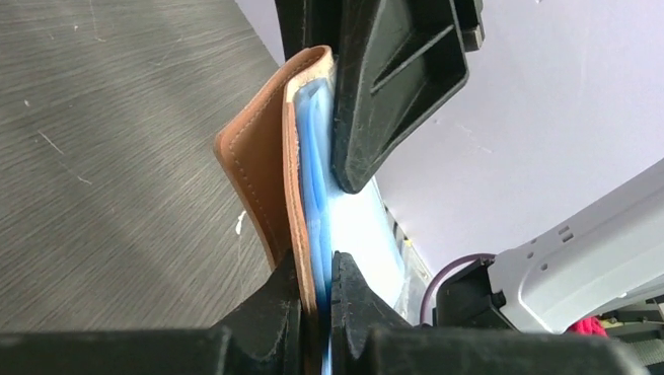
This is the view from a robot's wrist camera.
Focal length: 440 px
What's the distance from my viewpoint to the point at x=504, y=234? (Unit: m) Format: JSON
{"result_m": 0.661}
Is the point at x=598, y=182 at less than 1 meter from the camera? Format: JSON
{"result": true}
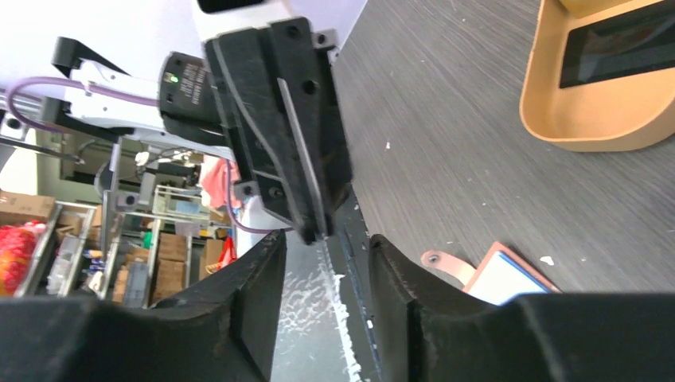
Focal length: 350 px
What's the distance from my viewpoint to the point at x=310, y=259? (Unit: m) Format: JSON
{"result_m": 0.652}
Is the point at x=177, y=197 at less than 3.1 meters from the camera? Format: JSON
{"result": false}
